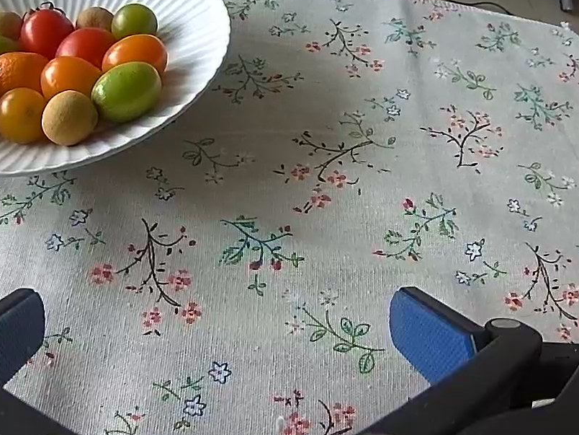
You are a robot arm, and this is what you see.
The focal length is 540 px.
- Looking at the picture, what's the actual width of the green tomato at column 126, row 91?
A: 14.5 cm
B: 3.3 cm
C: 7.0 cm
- B
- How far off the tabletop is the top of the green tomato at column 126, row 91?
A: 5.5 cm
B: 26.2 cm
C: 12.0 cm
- A
